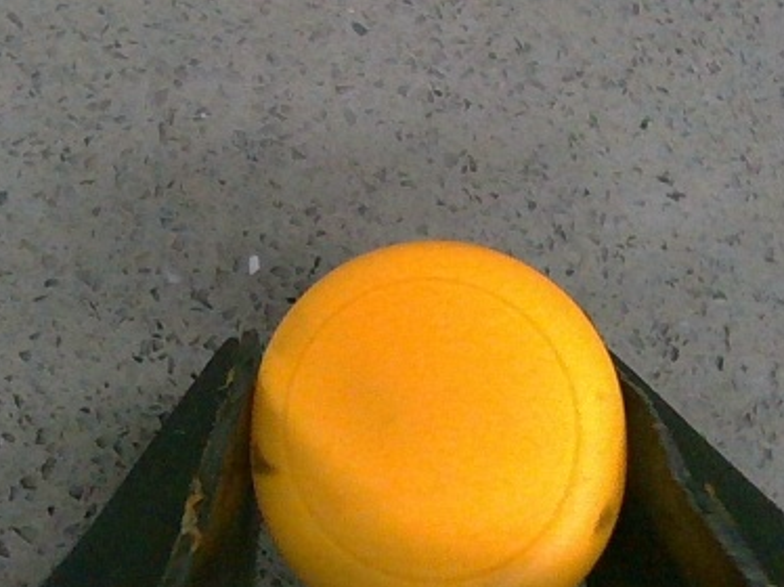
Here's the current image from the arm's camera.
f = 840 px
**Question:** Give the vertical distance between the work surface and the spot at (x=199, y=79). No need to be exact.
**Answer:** 0 in

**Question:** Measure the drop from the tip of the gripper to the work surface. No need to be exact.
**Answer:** 2 in

